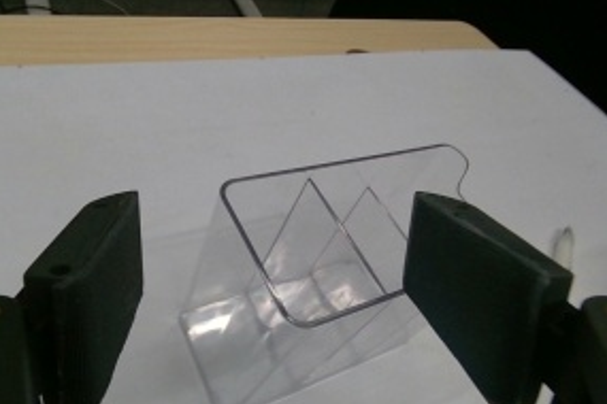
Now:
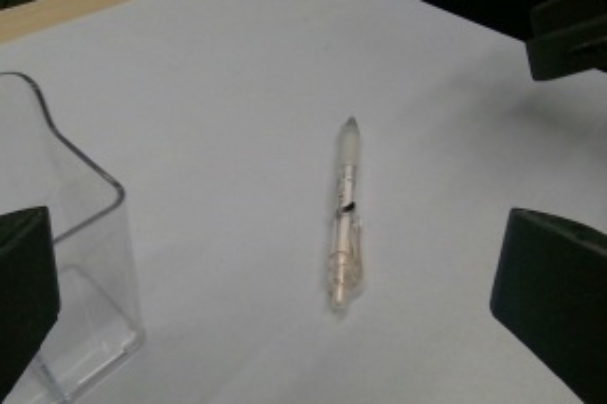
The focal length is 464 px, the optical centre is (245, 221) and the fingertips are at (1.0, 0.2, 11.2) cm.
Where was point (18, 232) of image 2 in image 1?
[553, 296]
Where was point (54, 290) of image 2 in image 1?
[526, 305]
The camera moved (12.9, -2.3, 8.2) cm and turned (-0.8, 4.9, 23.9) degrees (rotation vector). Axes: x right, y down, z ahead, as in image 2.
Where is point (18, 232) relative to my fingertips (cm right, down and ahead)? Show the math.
Match in image 1: (553, 296)
Lens distortion: small
With the camera's turn undone = (553, 296) rotated by (0.8, -4.9, -23.9) degrees = (502, 169)
Shift in x = 502 - 18 = 484 px
Pixels from centre = 502 - 245 = 257 px
Depth = (focal length * move right - pixels from centre * move ahead) / shift = (464 * 12.9 - 257 * 8.2) / 484 = (5985.6 - 2107.4) / 484 = 3878.2 / 484 = 8.0 cm
Right of the camera = (x - centre x) * depth / focal length = (18 - 245) * 8.0 / 464 = -3.9 cm
Down from the camera = (y - centre y) * depth / focal length = (232 - 221) * 8.0 / 464 = 0.2 cm
From the fingertips = (right, down, depth) - fingertips = (-3.9, 0.2, 8.0) - (1.0, 0.2, 11.2) = (-4.9, 0.0, -3.2) cm
Would the fingertips close on that exact spot? maybe
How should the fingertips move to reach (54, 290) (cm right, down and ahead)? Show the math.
Match in image 1: (526, 305)
Lens distortion: small
With the camera's turn undone = (526, 305) rotated by (0.8, -4.9, -23.9) degrees = (483, 187)
Shift in x = 483 - 54 = 429 px
Pixels from centre = 483 - 245 = 238 px
Depth = (focal length * move right - pixels from centre * move ahead) / shift = (464 * 12.9 - 238 * 8.2) / 429 = (5985.6 - 1951.6) / 429 = 4034 / 429 = 9.4 cm
Right of the camera = (x - centre x) * depth / focal length = (54 - 245) * 9.4 / 464 = -3.9 cm
Down from the camera = (y - centre y) * depth / focal length = (290 - 221) * 9.4 / 464 = 1.4 cm
From the fingertips = (right, down, depth) - fingertips = (-3.9, 1.4, 9.4) - (1.0, 0.2, 11.2) = (-4.9, 1.2, -1.8) cm
Would the fingertips close on that exact spot? maybe
